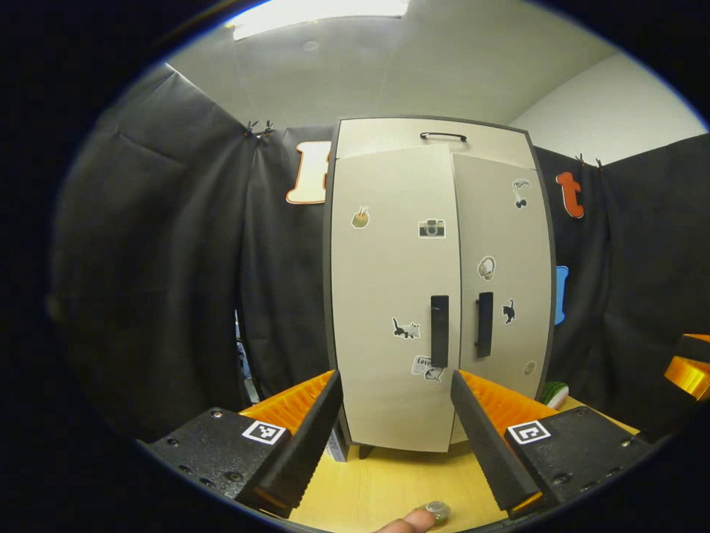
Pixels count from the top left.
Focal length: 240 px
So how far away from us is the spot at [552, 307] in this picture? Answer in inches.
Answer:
14.8 in
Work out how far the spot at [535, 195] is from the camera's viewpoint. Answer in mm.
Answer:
388 mm
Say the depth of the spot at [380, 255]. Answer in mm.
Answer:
422 mm
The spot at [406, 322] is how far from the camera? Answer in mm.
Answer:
397 mm
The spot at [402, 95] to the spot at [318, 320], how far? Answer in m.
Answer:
2.050 m
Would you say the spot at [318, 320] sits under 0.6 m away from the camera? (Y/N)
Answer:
N
